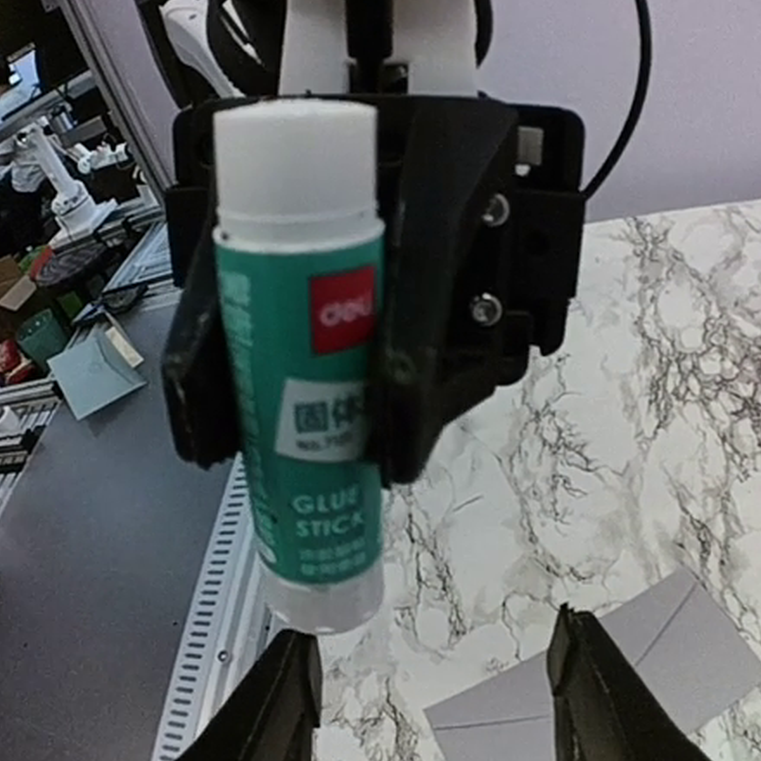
[request] With fake shallow focus locked on the nearest part of the scene, which of the white cap at (296, 158) or the envelope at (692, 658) would look softer?
[reply] The envelope.
[request] Turn this picture through a full turn: is the envelope then on the right or left of it?
[reply] Right.
[request] If I nudge the white cap at (296, 158) closer to the envelope, which way does it travel in the photo, right or left?
[reply] Right.
[request] If objects in the photo were listed from top to bottom, which of the envelope or the white cap at (296, 158) would come earlier?
[reply] The white cap.
